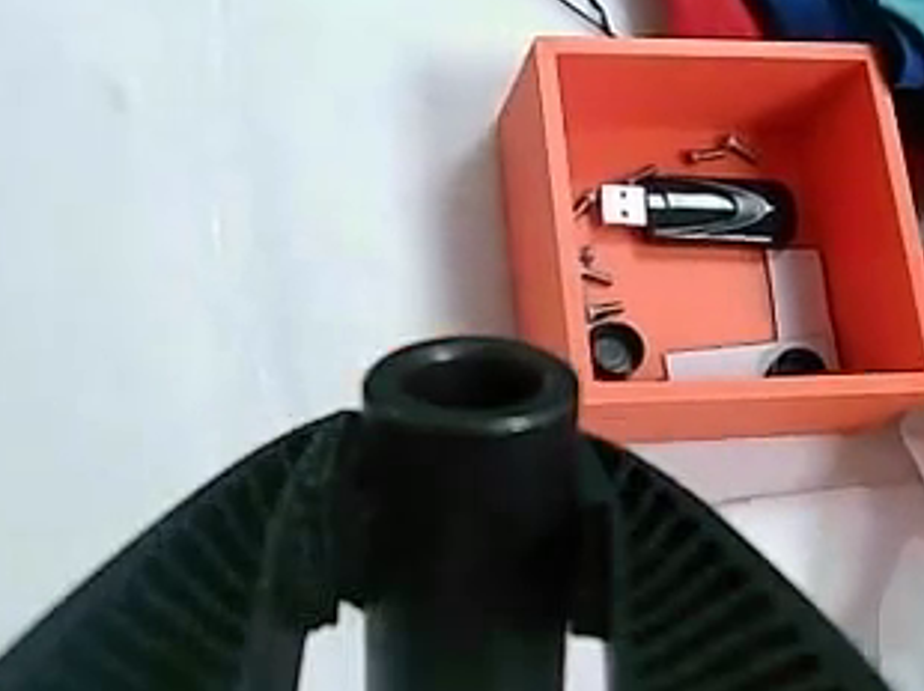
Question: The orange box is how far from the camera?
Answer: Estimated at 0.383 metres.

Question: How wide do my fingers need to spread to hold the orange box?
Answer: About 0.108 metres, judging by the image.

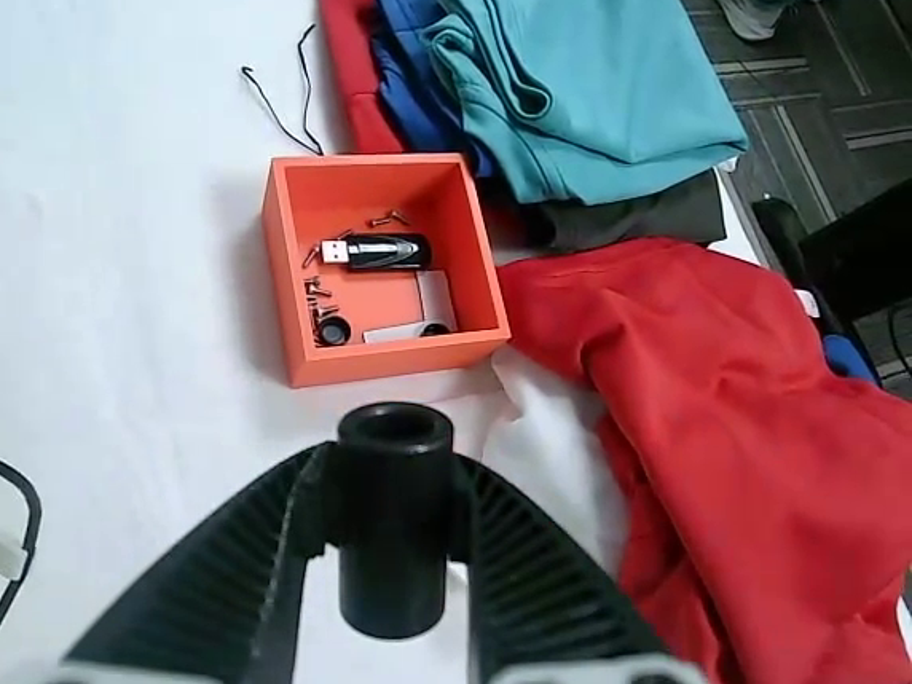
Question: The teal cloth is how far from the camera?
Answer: Estimated at 0.388 metres.

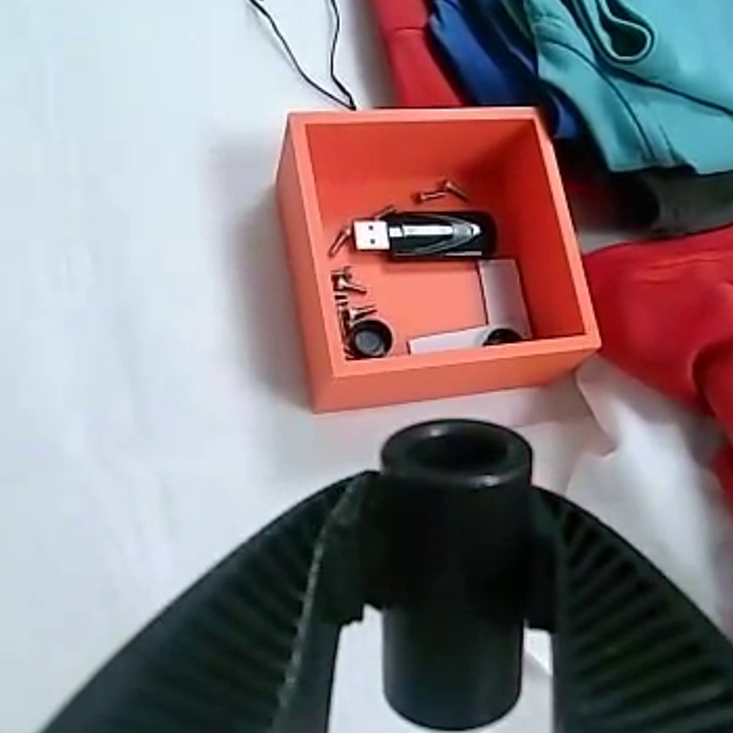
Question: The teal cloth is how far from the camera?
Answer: Estimated at 0.389 metres.

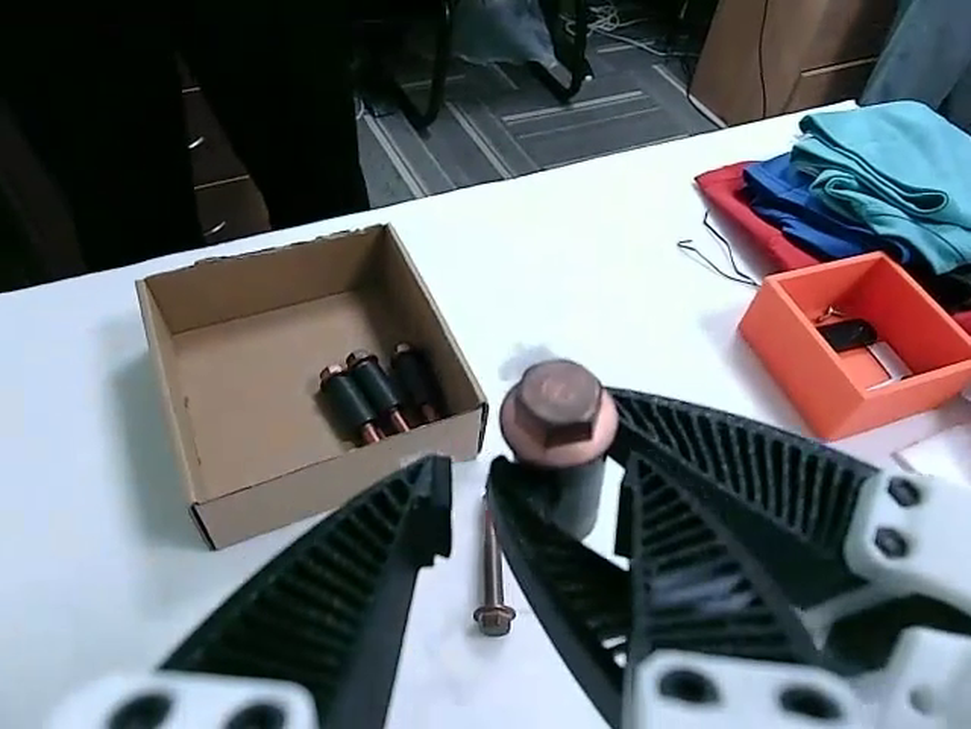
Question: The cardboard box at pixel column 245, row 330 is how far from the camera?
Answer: Estimated at 0.437 metres.

